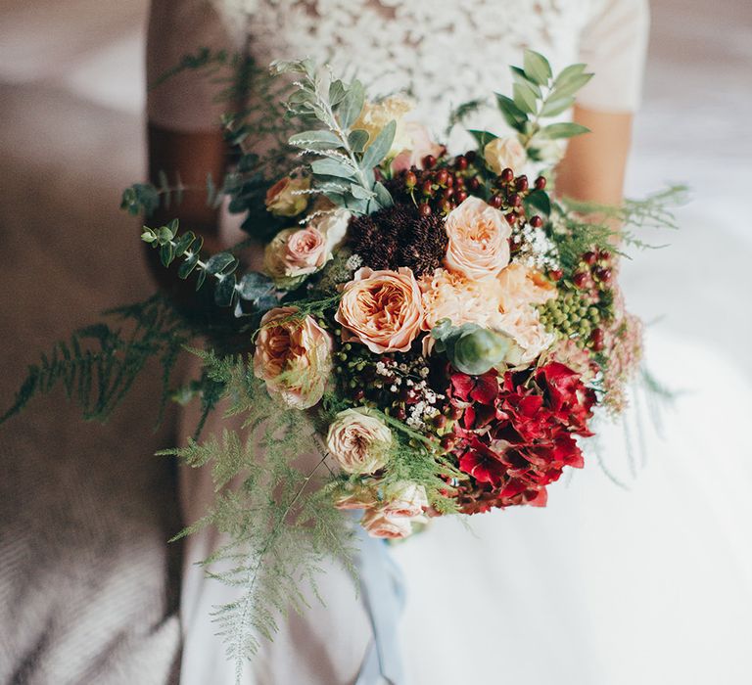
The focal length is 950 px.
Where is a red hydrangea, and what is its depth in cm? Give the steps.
Location: (518, 433)
Opposite edges: (461, 507), (569, 368)
Apparent span = sqrt((569 - 461)^2 + (507 - 368)^2) = 176 px
Real span: about 13.7 cm
Distance = focal length * real span / apparent span = 950 * 13.7 / 176 = 73.9 cm
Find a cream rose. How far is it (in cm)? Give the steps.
Location: (293, 357)
Opposite edges: (278, 307), (306, 408)
Apparent span = sqrt((306 - 278)^2 + (408 - 307)^2) = 105 px
Real span: about 8.2 cm
Distance = focal length * real span / apparent span = 950 * 8.2 / 105 = 74.2 cm
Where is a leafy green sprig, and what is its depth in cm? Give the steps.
Location: (337, 138)
Opposite edges: (302, 62), (374, 210)
Apparent span = sqrt((374 - 302)^2 + (210 - 62)^2) = 165 px
Real span: about 13.2 cm
Distance = focal length * real span / apparent span = 950 * 13.2 / 165 = 76.0 cm
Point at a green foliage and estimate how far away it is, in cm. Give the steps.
Location: (265, 508)
Opposite edges: (239, 678), (242, 358)
Apparent span = sqrt((242 - 239)^2 + (678 - 358)^2) = 320 px
Real span: about 26.2 cm
Distance = focal length * real span / apparent span = 950 * 26.2 / 320 = 77.8 cm
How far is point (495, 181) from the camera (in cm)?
79.6
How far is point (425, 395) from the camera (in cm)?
73.5
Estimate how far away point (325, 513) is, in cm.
77.8
